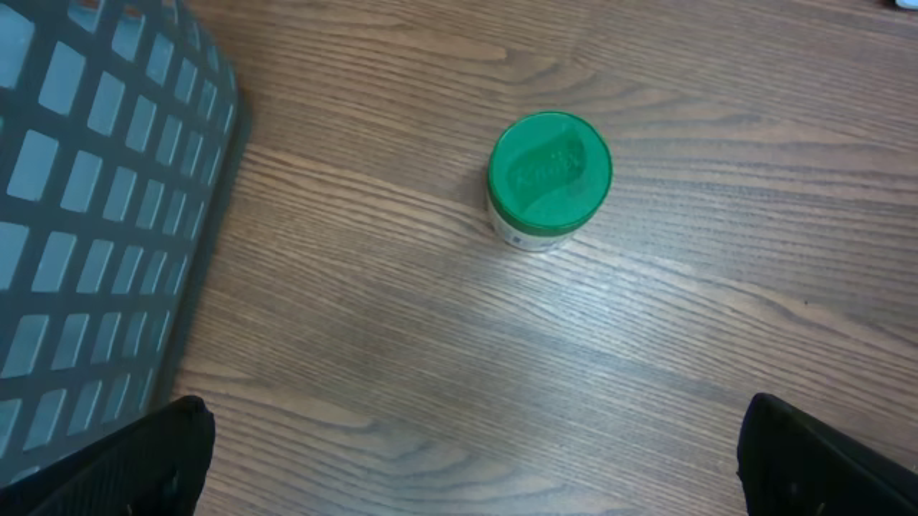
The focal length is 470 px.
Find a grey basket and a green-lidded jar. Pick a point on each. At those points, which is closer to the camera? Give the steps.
Grey basket: at (122, 131), depth ≈ 21.5 cm
Green-lidded jar: at (550, 171), depth ≈ 24.4 cm
Comparison: 21.5 < 24.4
Closer to the camera: grey basket
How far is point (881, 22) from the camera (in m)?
0.328
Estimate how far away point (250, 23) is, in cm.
36.3
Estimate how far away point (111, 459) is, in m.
0.067
